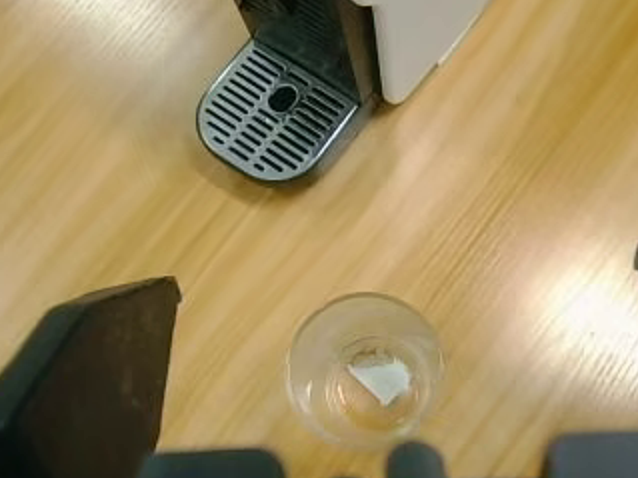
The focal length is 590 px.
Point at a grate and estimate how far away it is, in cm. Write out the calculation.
Position in the image: (271, 119)
Edges: (214, 84), (326, 153)
Size in pixels = sqrt((326 - 214)^2 + (153 - 84)^2) = 132 px
Real size: about 8.2 cm
Distance from the camera = focal length * real size / size in pixels = 590 * 8.2 / 132 = 36.7 cm
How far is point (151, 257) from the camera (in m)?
0.36
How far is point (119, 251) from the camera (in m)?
0.36
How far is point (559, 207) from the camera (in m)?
0.36
